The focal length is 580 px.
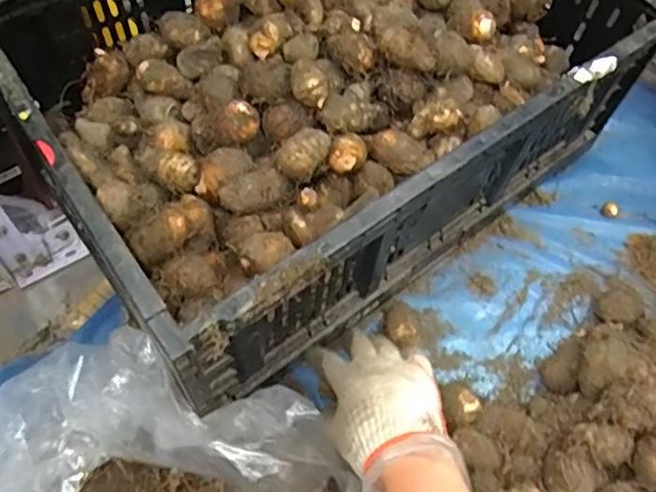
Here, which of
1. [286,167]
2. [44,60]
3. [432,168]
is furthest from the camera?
[44,60]

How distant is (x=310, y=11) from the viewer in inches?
23.82

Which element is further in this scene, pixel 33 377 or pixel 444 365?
pixel 444 365

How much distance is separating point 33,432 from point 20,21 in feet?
1.24

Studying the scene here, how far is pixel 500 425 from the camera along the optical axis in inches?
21.23

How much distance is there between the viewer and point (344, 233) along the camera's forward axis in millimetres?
431

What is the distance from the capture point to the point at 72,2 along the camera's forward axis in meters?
0.57

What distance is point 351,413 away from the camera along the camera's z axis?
1.512ft

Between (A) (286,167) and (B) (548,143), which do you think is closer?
(A) (286,167)

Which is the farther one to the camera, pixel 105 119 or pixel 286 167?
pixel 105 119

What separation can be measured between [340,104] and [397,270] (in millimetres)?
182

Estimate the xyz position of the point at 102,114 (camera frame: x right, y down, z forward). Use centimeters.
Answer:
(-24.3, -14.3, 62.9)

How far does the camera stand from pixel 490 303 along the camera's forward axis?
2.110 ft

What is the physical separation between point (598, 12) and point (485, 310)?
362mm

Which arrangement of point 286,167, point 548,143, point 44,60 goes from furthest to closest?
point 548,143, point 44,60, point 286,167

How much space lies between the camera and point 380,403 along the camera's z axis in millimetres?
459

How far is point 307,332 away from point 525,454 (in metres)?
0.23

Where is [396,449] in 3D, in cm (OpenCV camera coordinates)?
(4.9, 14.3, 41.8)

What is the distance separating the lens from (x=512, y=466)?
52.0 centimetres

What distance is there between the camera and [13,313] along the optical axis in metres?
0.66

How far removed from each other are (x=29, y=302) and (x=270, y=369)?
30.1 cm

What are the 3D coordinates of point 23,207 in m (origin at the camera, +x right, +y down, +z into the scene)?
(-0.382, -0.050, 0.739)

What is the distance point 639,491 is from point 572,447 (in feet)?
0.19
